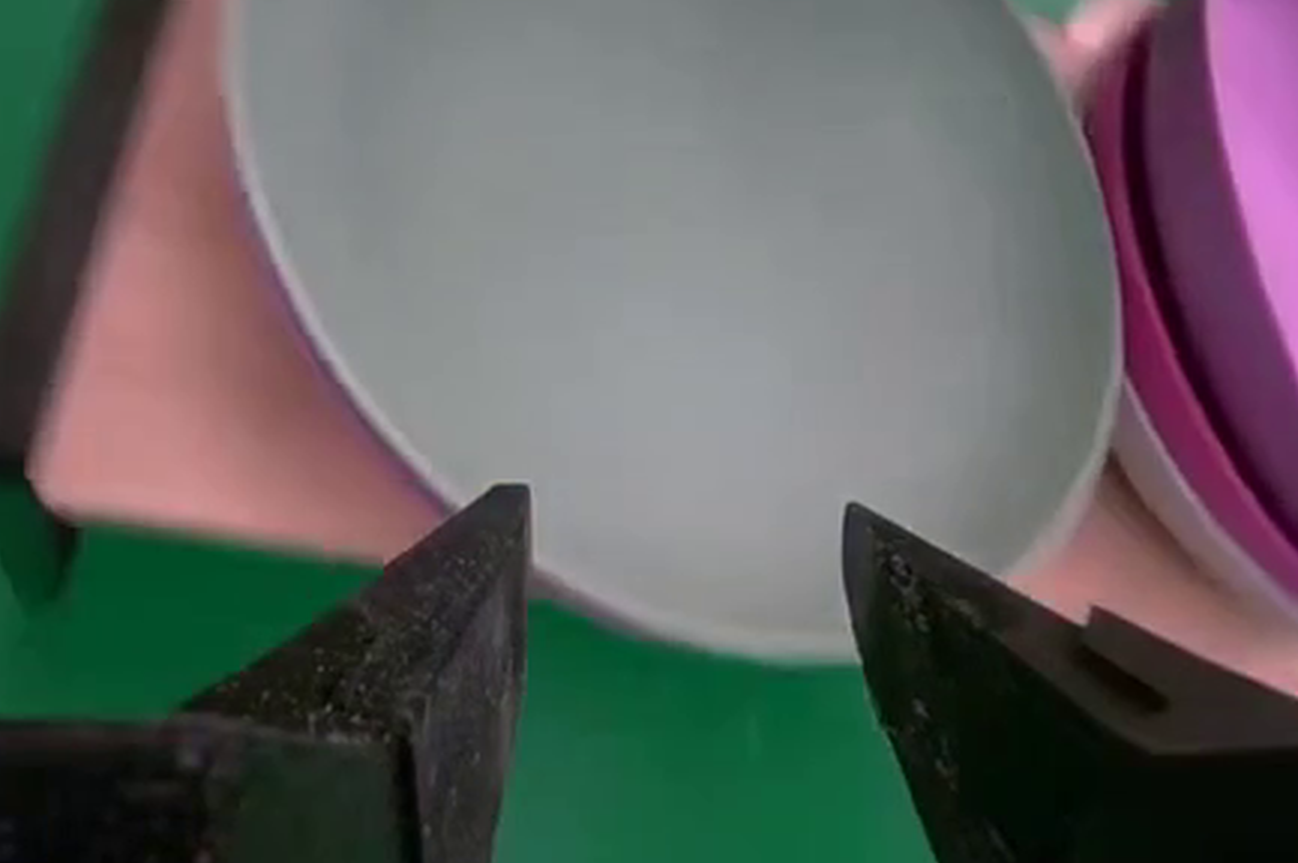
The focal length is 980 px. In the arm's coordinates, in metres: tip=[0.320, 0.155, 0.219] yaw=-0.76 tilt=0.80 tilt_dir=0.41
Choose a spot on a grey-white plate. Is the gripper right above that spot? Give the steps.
Grey-white plate: pixel (672, 181)
Spot straight below the gripper: (546, 568)
Gap right in the picture ≈ 0.043 m
Gap up in the picture ≈ 0.097 m
Picture right, in the arm's axes = (cos(yaw), sin(yaw)) = (cos(-0.76), sin(-0.76)) = (0.725, -0.689)
Picture up, in the arm's axes = (-sin(yaw), cos(yaw)) = (0.689, 0.725)
Move = gap right × picture right + gap up × picture up = 0.043 × (0.725, -0.689) + 0.097 × (0.689, 0.725) = (0.098, 0.041) m
New position = tip + move = (0.320, 0.155) + (0.098, 0.041) = (0.418, 0.196) m
Distance to move = √(0.098² + 0.041²) = 0.106 m
Lined up (within 0.02 m)? 0.106 ≥ 0.02, so no
